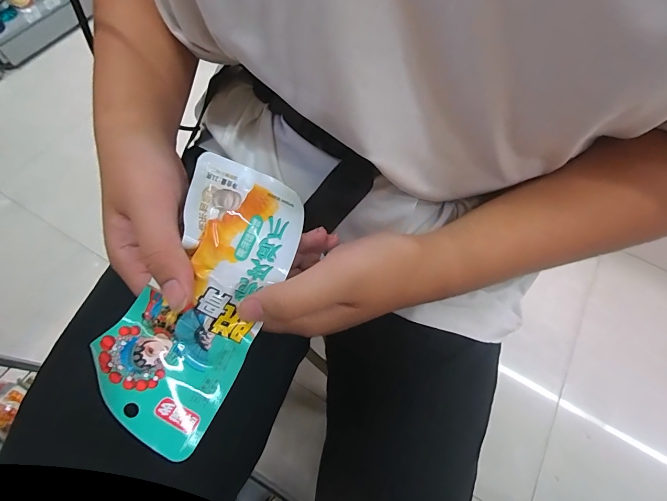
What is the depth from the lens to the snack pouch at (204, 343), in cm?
21.6
